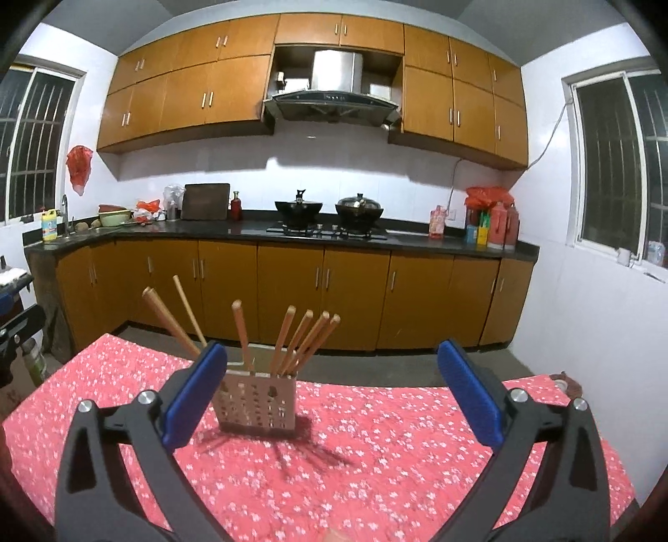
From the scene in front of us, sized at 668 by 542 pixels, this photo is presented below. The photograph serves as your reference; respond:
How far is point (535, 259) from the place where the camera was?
4.808 feet

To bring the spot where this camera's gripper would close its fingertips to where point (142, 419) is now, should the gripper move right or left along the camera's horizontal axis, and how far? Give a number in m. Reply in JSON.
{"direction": "left", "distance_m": 0.058}

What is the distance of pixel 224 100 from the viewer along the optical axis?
4.353 feet

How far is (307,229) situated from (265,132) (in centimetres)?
84.9

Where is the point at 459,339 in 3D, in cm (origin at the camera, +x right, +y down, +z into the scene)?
(89.9, 47.8, 162.4)

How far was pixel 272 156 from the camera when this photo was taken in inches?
70.88

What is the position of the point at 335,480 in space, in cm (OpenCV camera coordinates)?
(0.3, 29.4, 27.3)

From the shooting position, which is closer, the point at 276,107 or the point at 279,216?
the point at 276,107

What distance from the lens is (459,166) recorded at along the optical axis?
6.043 feet

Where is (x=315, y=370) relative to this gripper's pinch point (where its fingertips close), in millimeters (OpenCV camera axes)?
(-110, 558, 1346)

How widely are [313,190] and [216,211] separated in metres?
0.782

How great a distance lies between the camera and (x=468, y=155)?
1.681 meters

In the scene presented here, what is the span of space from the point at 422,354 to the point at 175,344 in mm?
1746

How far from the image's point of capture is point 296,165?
182.6 centimetres

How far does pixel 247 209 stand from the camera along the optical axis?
1.895m

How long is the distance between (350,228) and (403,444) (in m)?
1.441

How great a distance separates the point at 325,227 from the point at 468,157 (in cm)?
133.2

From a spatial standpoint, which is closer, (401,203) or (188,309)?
(188,309)

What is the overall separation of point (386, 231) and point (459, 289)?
0.695 metres

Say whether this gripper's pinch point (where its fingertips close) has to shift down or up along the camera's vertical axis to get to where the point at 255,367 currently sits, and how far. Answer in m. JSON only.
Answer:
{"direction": "down", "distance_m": 0.107}

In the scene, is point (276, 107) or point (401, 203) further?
point (401, 203)

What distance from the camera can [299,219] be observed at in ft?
5.180

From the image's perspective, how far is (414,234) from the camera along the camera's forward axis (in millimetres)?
1859

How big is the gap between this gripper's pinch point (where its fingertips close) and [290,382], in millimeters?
211

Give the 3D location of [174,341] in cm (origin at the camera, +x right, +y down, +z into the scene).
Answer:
(-111.6, 49.2, 151.6)
